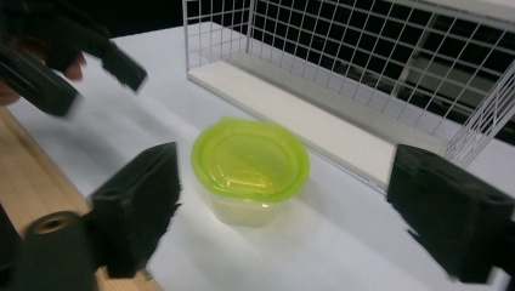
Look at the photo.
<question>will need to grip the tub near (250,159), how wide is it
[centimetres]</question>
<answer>9.4 centimetres</answer>
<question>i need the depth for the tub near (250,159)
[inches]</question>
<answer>10.0 inches</answer>
